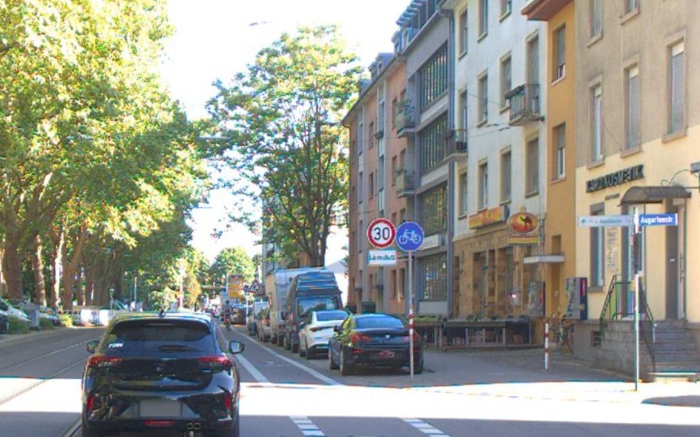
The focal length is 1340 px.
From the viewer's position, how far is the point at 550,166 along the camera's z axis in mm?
41339

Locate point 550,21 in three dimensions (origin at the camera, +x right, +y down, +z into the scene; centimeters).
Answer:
(600, -568, 4172)

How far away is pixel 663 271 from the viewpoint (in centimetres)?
2951

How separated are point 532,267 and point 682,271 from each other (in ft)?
50.8

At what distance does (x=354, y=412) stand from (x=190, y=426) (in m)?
6.51

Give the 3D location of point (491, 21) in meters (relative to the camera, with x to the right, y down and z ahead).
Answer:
(5.09, -6.81, 49.91)

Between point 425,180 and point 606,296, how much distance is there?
1199 inches

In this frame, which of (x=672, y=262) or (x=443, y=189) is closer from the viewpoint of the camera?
(x=672, y=262)

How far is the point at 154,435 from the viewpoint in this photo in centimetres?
1323

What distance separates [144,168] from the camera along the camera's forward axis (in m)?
74.8

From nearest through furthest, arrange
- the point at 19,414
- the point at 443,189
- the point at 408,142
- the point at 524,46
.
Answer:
the point at 19,414
the point at 524,46
the point at 443,189
the point at 408,142

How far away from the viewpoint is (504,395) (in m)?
25.4

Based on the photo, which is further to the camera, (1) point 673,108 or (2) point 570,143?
(2) point 570,143

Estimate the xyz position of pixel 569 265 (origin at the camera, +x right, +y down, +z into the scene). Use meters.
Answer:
(6.26, 1.32, 39.18)

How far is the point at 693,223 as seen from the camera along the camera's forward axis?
2787cm

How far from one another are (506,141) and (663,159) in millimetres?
17866

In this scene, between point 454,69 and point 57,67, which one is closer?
point 57,67

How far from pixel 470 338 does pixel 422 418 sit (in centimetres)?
2433

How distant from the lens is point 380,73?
79.0 metres

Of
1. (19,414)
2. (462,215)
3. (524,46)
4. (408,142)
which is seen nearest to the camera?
(19,414)

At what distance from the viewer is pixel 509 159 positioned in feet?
157

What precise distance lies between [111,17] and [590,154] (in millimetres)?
13095

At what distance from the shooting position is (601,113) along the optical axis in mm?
34413
